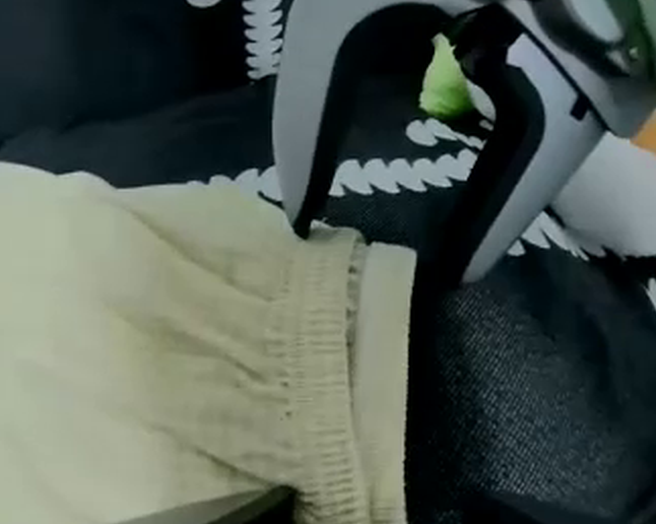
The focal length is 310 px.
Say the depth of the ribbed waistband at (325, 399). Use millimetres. 94 mm
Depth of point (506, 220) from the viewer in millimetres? 103 mm
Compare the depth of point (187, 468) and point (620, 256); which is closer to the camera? point (187, 468)
